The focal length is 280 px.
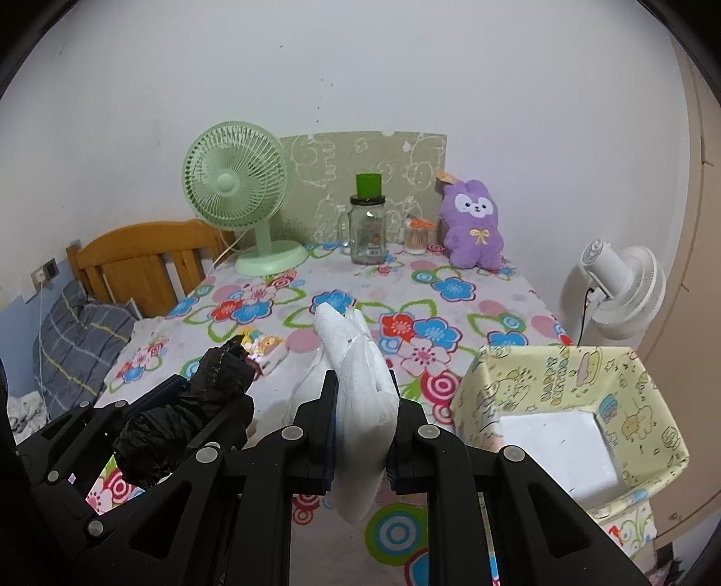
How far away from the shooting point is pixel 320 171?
60.7 centimetres

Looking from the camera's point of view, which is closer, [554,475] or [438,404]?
[554,475]

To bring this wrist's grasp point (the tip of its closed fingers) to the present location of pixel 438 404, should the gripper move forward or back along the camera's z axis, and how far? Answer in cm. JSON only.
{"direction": "forward", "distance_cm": 14.9}

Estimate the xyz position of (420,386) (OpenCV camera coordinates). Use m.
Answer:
(0.071, 0.088, 0.303)

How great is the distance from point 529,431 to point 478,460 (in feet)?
0.723

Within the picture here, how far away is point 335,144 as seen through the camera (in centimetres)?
56.9

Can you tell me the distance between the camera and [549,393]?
21.3 cm

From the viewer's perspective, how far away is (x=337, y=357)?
11.2 cm

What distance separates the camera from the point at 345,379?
0.101m

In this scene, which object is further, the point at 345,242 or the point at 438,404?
the point at 345,242

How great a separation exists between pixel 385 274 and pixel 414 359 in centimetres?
24.0

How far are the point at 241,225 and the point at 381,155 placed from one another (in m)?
0.353

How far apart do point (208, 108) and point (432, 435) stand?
81.7 cm

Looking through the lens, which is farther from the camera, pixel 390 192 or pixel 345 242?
pixel 345 242

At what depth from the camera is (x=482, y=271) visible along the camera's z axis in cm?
54.4

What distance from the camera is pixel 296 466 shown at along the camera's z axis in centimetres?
6.6

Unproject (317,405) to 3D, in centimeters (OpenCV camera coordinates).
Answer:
(-1.4, 3.3, 9.1)

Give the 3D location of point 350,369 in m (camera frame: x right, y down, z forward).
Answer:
(-0.003, 0.022, 0.100)

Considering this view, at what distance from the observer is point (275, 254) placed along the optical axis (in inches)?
23.54

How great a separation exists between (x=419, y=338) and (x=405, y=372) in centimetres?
6.8

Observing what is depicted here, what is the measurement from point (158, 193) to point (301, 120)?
49.0 centimetres

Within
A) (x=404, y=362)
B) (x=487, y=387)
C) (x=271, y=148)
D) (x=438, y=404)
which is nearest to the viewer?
(x=487, y=387)

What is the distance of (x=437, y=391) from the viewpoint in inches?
11.53

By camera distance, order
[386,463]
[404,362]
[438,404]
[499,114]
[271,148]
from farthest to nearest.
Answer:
[499,114], [271,148], [404,362], [438,404], [386,463]

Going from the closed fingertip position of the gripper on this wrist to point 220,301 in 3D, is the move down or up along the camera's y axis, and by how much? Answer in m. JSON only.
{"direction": "up", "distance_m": 0.051}

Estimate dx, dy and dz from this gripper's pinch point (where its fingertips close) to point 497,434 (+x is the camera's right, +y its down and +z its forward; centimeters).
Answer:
(8.3, 3.9, 1.1)

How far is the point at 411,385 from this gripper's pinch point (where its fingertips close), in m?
0.192
